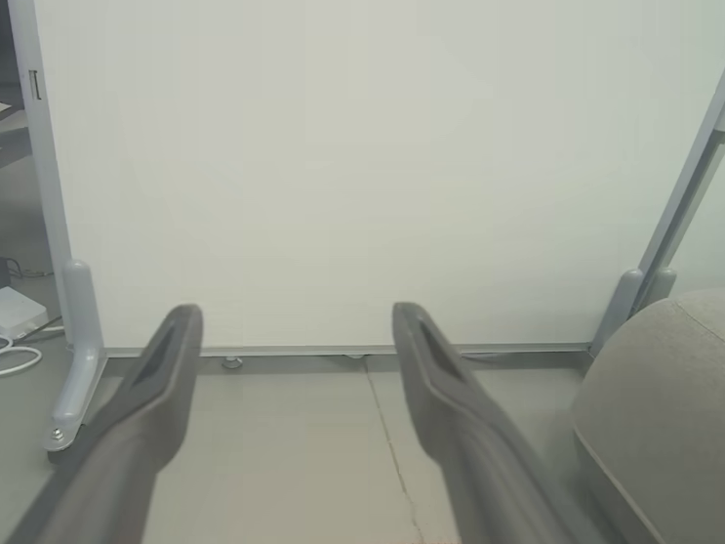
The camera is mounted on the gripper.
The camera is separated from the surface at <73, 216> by 632 mm.
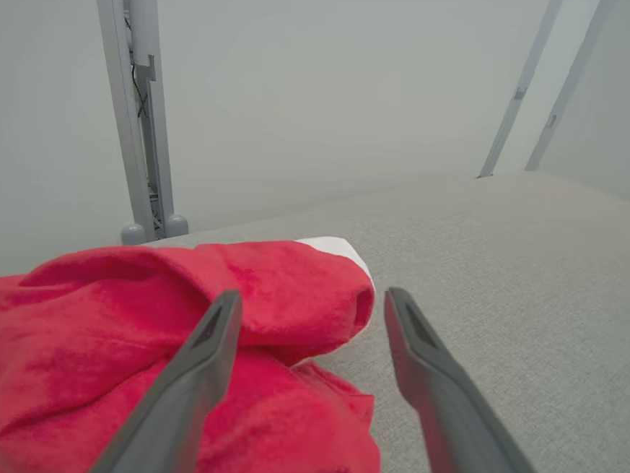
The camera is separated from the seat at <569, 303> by 332 mm.
